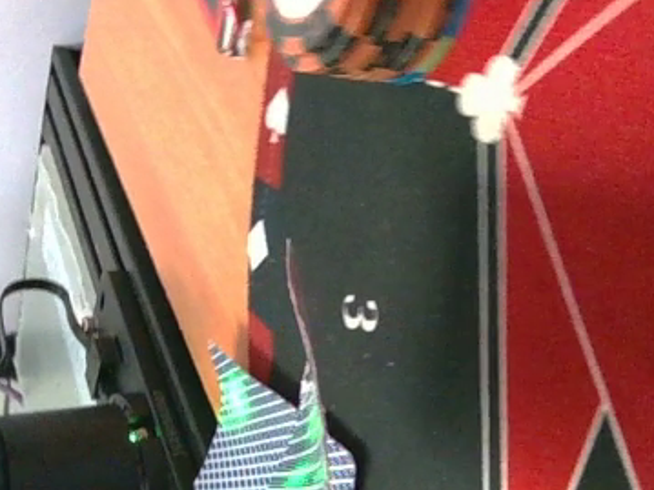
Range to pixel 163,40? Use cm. 30.9 cm.
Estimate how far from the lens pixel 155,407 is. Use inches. 11.4 in.
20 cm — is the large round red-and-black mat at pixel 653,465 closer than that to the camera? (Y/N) Y.
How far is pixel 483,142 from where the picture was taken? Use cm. 14.5 cm.
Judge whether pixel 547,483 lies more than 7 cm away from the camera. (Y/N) Y.
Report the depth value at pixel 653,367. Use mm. 112 mm.
